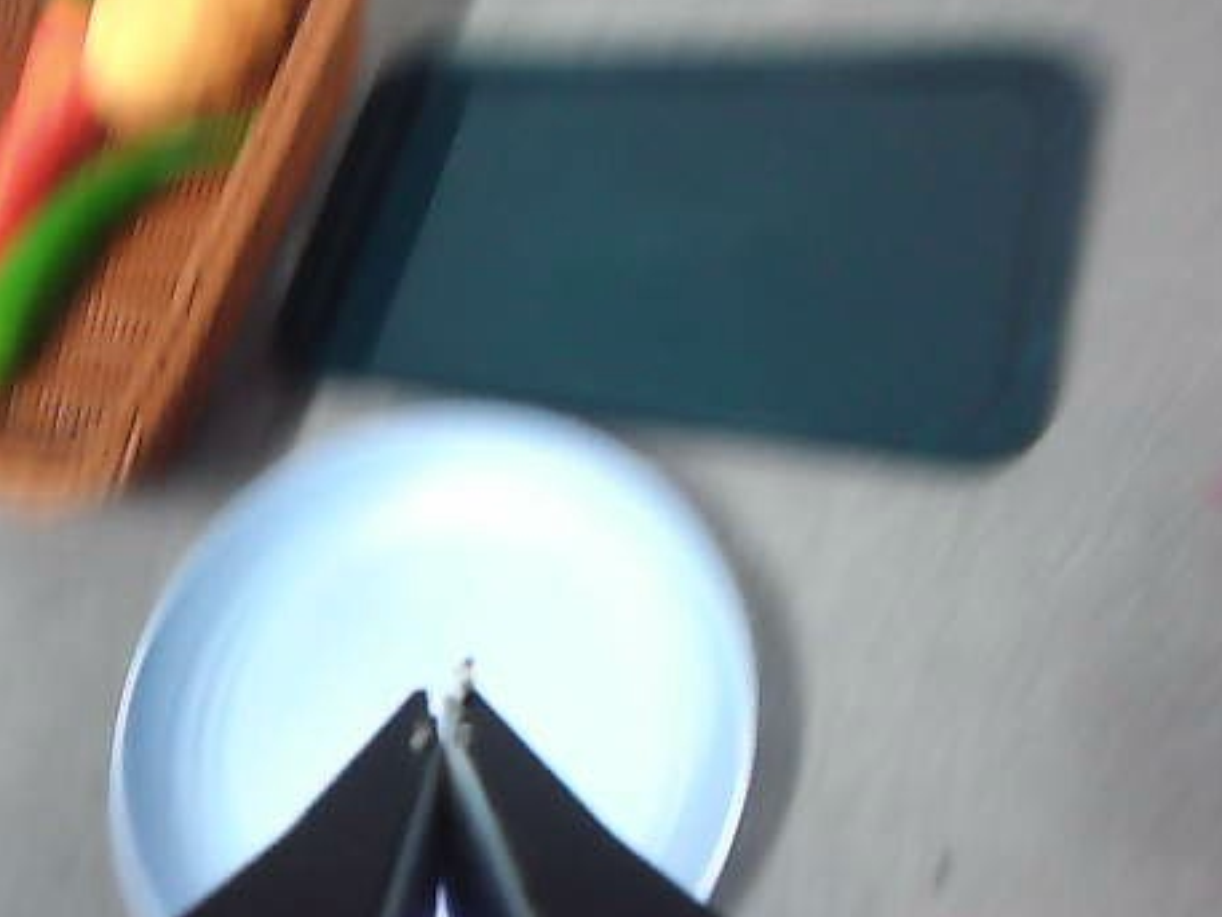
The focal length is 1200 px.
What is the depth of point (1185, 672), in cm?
31.6
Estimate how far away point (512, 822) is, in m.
0.097
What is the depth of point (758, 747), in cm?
34.0
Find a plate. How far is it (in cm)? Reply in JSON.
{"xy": [490, 533], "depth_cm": 39.6}
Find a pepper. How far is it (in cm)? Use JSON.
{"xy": [14, 303], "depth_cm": 47.6}
